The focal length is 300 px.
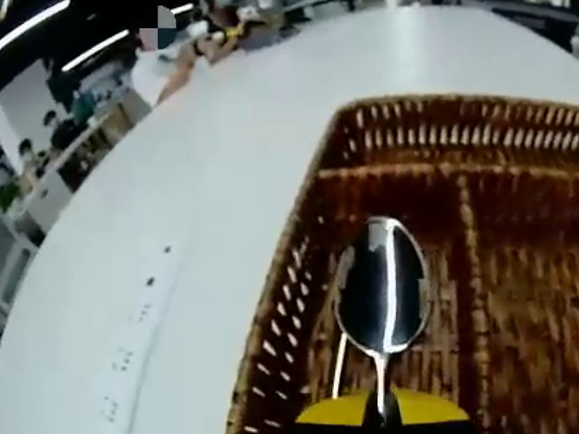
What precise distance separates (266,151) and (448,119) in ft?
0.620

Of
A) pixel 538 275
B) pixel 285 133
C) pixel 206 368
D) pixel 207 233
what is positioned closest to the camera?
pixel 538 275

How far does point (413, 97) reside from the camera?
0.670 feet

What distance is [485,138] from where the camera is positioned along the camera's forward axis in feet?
0.661

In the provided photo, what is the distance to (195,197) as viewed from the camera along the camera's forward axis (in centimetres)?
31.2

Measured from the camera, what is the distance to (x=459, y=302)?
0.420 ft

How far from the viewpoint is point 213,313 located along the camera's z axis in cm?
19.1

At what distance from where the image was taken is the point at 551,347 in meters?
0.090

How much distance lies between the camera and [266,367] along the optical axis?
4.31 inches

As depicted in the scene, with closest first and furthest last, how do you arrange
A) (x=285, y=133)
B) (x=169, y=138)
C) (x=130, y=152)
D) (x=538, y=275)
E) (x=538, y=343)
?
(x=538, y=343)
(x=538, y=275)
(x=285, y=133)
(x=169, y=138)
(x=130, y=152)

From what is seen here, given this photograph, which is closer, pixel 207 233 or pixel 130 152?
pixel 207 233

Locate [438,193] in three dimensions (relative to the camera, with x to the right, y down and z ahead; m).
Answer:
(0.079, -0.014, 0.146)

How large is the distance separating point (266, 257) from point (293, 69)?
0.499 meters

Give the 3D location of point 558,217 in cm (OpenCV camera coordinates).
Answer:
(15.1, -0.7, 12.1)

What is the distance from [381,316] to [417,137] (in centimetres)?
16.6

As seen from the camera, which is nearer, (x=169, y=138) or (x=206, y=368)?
(x=206, y=368)

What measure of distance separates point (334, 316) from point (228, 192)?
0.181 meters

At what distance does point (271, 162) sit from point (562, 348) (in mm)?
284

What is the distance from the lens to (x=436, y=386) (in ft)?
0.340

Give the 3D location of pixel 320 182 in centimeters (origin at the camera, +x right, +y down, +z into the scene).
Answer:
(1.7, -2.0, 17.0)

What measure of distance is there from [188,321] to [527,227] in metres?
0.231

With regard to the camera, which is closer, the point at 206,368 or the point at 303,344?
the point at 303,344

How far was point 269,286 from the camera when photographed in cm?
12.3
